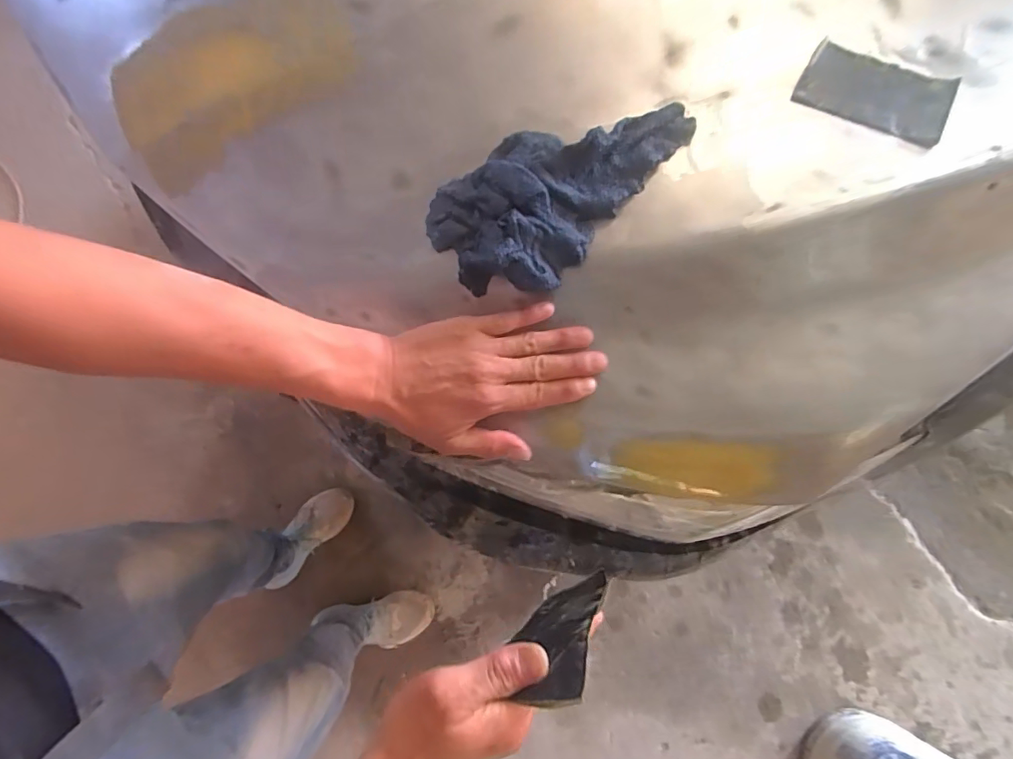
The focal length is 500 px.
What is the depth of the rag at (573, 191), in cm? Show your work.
Opposite edges: (458, 280), (682, 105)
Physical size ≈ 23.7 cm
Size in pixels = √((682 - 458)² + (280 - 105)²) = 284 px
Distance from the camera = focal length × physical size / size in pixels = 500 × 23.7 / 284 = 41.7 cm
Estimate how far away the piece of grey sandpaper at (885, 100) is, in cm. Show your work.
Opposite edges: (806, 66), (948, 116)
Physical size ≈ 12.7 cm
Size in pixels = √((948 - 806)² + (116 - 66)²) = 151 px
Distance from the camera = focal length × physical size / size in pixels = 500 × 12.7 / 151 = 42.1 cm
